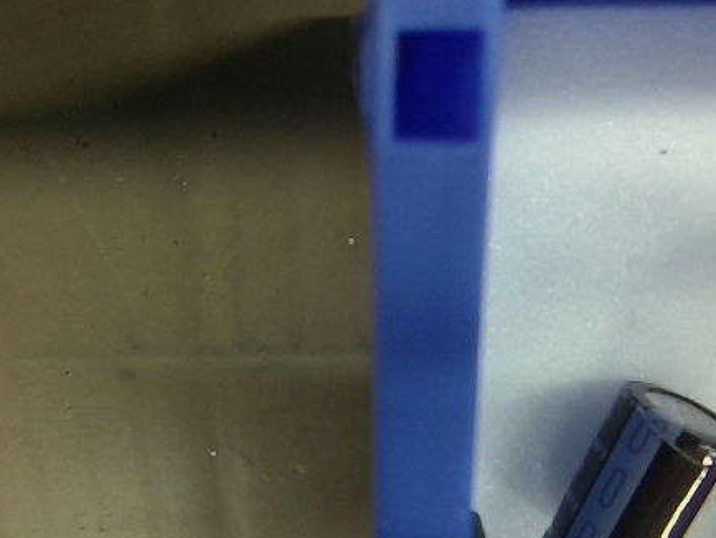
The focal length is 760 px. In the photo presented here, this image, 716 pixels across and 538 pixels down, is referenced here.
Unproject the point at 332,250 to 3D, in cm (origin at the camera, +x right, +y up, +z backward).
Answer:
(-0.8, 0.6, -25.0)

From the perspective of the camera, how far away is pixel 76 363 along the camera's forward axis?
26.1cm

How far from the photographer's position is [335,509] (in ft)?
0.932

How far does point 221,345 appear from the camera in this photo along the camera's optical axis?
26.1 cm

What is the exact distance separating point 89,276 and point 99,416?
0.175 feet

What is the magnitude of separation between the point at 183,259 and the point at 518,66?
12.0 cm

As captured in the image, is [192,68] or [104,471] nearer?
[192,68]

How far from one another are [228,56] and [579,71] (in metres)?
0.101

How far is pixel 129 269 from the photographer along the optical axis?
9.86 inches

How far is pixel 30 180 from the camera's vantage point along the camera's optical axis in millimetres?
239

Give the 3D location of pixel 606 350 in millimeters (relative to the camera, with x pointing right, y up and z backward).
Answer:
(82, -27, -251)

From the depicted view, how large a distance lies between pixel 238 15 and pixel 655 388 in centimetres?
17.7

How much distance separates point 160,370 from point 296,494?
0.228 feet

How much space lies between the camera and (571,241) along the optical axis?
23.8cm

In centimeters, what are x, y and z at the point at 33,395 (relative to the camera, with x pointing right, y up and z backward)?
(-11.4, -4.4, -26.5)

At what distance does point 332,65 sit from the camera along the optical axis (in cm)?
22.9

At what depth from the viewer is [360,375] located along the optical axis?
0.871 ft

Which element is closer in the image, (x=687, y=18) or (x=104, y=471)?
(x=687, y=18)

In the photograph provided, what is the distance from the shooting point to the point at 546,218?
23.5 cm

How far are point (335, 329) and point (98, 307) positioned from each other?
0.262 feet
